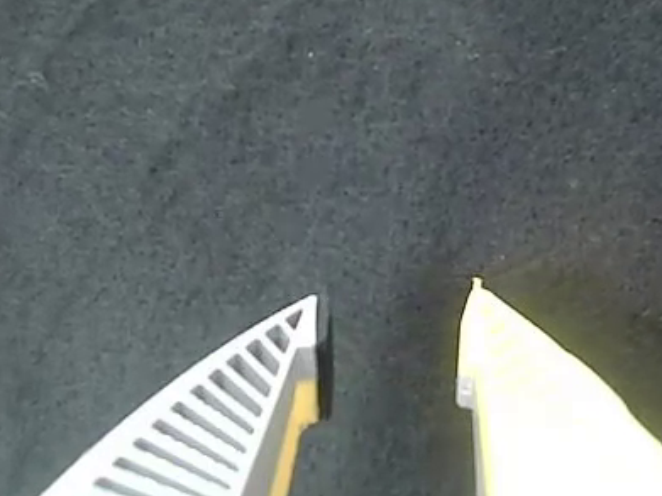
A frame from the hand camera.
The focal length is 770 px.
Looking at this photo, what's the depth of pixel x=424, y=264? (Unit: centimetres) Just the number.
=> 14.4
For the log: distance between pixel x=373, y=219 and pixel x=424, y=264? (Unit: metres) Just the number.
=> 0.013
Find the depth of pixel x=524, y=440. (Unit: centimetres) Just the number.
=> 9.3
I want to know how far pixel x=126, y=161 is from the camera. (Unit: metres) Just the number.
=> 0.160
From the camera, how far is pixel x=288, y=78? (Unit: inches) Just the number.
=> 6.0
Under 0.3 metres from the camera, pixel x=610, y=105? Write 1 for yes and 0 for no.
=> 1
